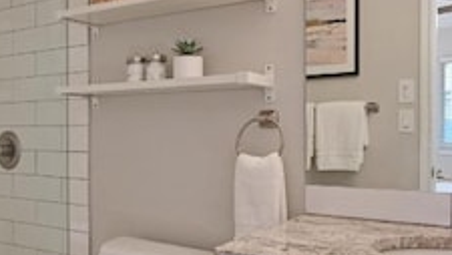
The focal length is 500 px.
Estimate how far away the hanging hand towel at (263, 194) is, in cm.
147.9
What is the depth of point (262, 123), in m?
1.55
